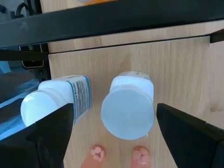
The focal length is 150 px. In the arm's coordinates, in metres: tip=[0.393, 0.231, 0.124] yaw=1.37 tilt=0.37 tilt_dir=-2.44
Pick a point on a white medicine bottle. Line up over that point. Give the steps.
White medicine bottle: pixel (126, 112)
Where the gripper would land: (117, 108)
Gap right in the picture ≈ 0.007 m
Gap up in the picture ≈ -0.003 m
Picture right, in the arm's axes = (cos(yaw), sin(yaw)) = (cos(1.37), sin(1.37)) = (0.199, 0.980)
Picture up, in the arm's axes = (-sin(yaw), cos(yaw)) = (-0.980, 0.199)
Move = gap right * picture right + gap up * picture up = 0.007 * (0.199, 0.980) + (-0.003) * (-0.980, 0.199) = (0.004, 0.006) m
Target = tip + move = (0.393, 0.231) + (0.004, 0.006) = (0.397, 0.237) m
Distance to move = sqrt(0.004^2 + 0.006^2) = 0.007 m
Lined up to begin with (within 0.02 m)? 0.007 < 0.02, so yes
